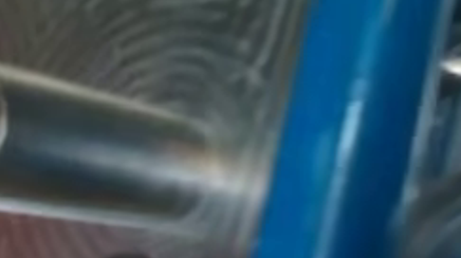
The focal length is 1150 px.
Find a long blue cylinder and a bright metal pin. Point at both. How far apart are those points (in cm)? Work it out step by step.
Long blue cylinder: pixel (344, 128), depth ≈ 13.9 cm
Bright metal pin: pixel (52, 135), depth ≈ 13.6 cm
Difference across the image ≈ 3.4 cm
Depth difference = 13.9 − 13.6 = 0.3 cm
Distance = √(difference across the image² + depth difference²) = √(3.4² + 0.3²) = 3.4 cm
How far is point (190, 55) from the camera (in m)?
0.171
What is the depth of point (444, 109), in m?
0.152
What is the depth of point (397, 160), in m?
0.142
